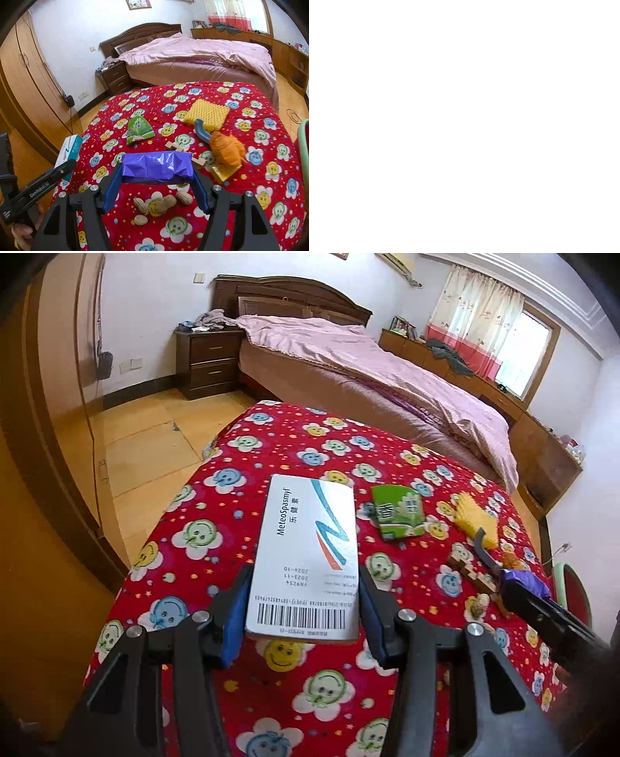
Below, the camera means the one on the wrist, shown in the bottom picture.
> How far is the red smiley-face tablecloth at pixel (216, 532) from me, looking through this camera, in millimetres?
193 millimetres or so.
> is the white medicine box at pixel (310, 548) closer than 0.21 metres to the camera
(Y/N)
Y.
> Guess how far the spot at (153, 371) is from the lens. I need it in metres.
It's 1.317 metres away.
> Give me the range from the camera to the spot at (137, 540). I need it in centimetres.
Close to 71.5 centimetres.
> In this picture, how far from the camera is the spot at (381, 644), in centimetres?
It's 7.0 centimetres away.
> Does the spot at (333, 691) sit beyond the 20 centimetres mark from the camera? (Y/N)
N.
